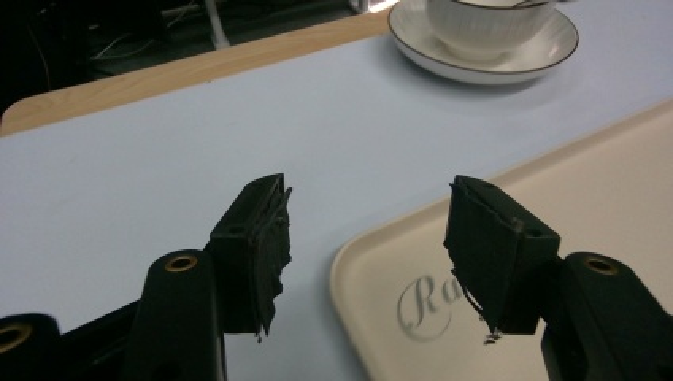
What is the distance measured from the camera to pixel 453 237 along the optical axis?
10.1 centimetres

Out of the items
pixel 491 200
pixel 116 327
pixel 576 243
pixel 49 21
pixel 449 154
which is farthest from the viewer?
pixel 49 21

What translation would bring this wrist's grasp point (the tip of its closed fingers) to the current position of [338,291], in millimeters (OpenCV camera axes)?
(-9, 54, 79)

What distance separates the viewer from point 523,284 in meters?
0.075

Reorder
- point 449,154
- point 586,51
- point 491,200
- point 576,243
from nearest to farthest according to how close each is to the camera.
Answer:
point 491,200 → point 576,243 → point 449,154 → point 586,51

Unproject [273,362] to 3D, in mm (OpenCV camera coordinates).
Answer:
(-33, 89, 178)

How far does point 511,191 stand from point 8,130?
1.480ft

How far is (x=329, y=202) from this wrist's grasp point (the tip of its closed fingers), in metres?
0.133

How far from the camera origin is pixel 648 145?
269 millimetres

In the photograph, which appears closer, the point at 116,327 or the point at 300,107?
the point at 116,327

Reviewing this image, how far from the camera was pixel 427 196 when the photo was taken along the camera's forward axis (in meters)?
0.245

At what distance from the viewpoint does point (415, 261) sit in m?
0.208

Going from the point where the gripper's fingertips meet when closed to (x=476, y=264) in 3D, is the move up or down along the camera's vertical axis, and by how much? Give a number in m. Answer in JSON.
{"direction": "down", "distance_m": 0.017}

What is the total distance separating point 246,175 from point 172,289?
0.671 feet

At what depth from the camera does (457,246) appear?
9.8cm

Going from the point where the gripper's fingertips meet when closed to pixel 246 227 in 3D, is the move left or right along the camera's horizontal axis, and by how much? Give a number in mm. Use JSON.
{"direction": "left", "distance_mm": 29}

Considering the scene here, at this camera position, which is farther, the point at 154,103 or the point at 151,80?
the point at 151,80

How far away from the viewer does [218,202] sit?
246 millimetres

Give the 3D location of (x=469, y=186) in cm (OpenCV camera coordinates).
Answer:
(3.7, -0.1, 9.5)

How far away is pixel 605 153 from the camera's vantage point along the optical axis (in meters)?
0.263

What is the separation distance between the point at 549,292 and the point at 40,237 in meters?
0.292

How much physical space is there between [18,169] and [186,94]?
0.145m

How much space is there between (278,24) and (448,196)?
1.754m

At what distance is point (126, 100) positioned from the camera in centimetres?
35.8

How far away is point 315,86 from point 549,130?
21.1 centimetres

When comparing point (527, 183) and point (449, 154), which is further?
point (449, 154)

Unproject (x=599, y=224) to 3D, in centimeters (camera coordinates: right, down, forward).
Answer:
(17.1, 2.2, 22.3)
